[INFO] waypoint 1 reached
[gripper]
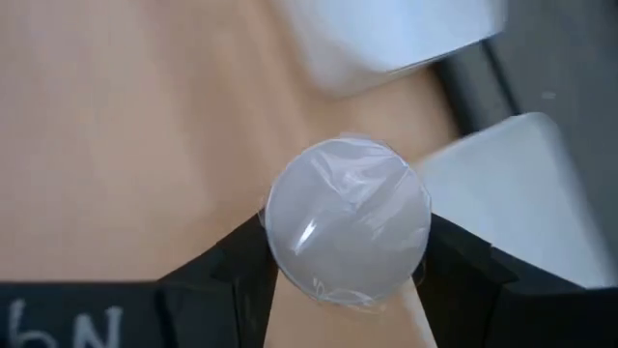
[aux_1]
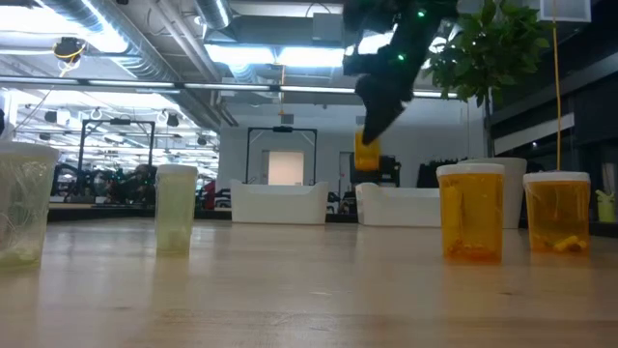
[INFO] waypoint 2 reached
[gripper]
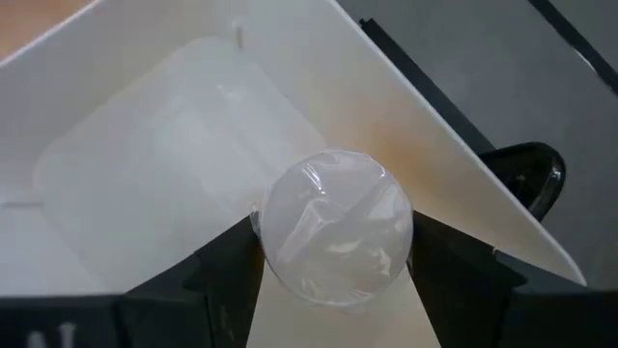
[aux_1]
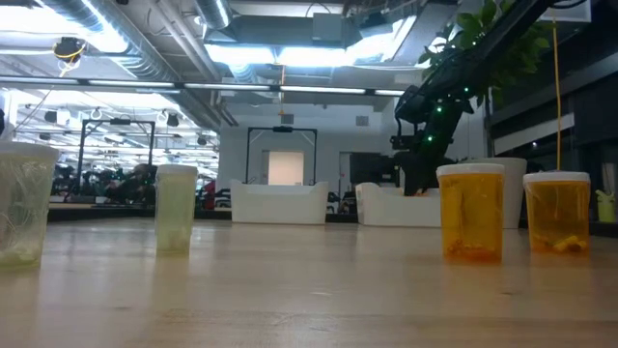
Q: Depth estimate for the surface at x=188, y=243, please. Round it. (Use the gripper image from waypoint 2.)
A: 0.16 m
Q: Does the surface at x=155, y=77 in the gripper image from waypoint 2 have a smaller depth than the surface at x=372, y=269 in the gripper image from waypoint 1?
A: No
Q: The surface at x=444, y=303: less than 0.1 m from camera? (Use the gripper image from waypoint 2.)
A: Yes
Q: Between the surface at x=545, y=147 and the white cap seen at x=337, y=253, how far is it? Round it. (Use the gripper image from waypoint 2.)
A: 0.13 m
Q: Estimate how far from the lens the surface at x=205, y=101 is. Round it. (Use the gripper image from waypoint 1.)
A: 0.24 m
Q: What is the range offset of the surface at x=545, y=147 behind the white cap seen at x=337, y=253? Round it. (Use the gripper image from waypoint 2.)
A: 0.07 m
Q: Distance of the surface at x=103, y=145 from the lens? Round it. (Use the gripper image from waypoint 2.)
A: 0.16 m
